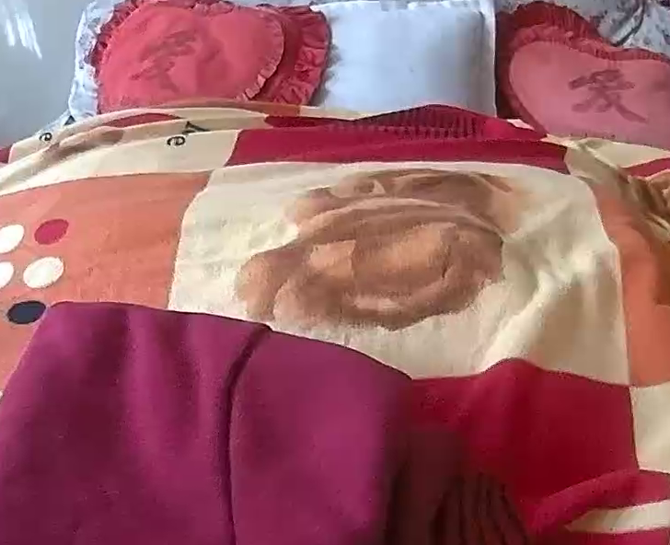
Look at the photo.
camera depth of the spot at pixel (128,452) ... 0.210 m.
lens-to-spot at pixel (121,226) distance ... 0.421 m.
the spot at pixel (502,187) / the spot at pixel (144,481) distance ... 0.341 m.
the spot at pixel (502,187) z-depth ... 0.427 m.
distance from camera to the spot at pixel (627,467) ... 0.261 m.
the spot at pixel (359,324) depth (from camera) ... 0.334 m.
